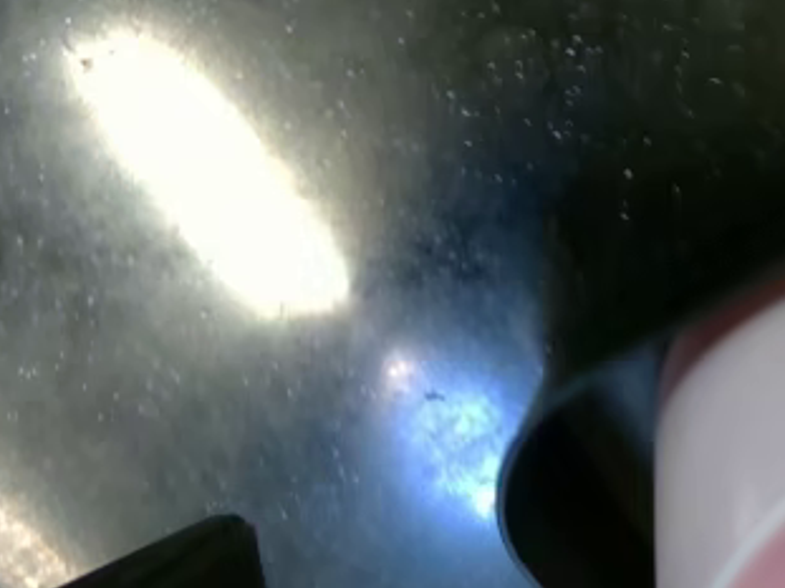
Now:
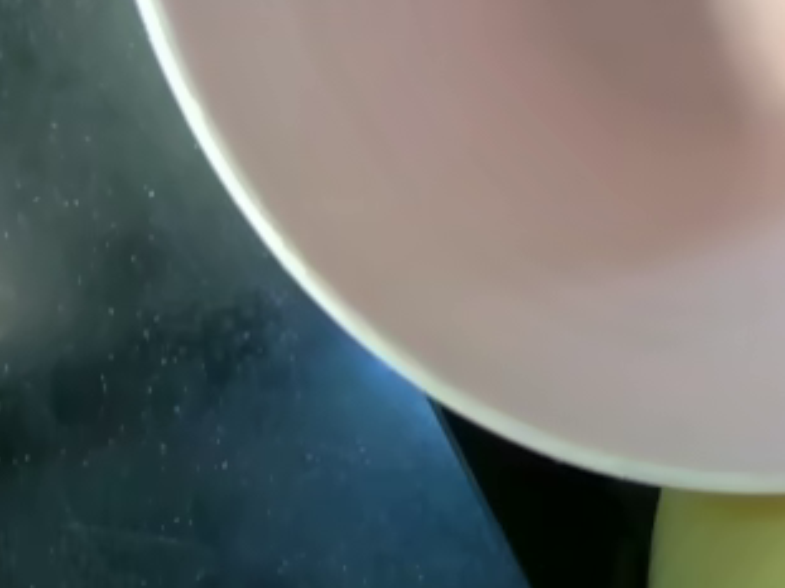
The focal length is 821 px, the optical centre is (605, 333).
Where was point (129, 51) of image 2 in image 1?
[360, 545]
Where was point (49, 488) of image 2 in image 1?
out of view
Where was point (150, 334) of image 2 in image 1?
out of view
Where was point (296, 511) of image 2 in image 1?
out of view
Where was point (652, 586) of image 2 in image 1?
on the gripper
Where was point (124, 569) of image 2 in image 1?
out of view
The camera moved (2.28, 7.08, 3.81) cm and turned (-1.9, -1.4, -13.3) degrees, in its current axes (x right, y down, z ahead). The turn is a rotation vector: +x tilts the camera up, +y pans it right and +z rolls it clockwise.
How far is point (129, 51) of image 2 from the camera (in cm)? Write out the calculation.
Match in image 1: (360, 545)
Lens distortion: small
Without the rotation = (360, 545) rotated by (1.9, 1.4, 13.3) degrees = (345, 456)
Parallax in y = 456 − 51 = 405 px
Pixels from centre = 456 − 333 = 123 px
Depth = (focal length × move down − pixels from centre × move ahead) / parallax = (821 × 7.08 − 123 × 3.81) / 405 = (5812.68 − 468.63) / 405 = 5344.05 / 405 = 13.2 cm
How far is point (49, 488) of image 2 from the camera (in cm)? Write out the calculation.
Match in image 1: out of view, so can't triangulate
Estimated depth ≈ 15.9 cm
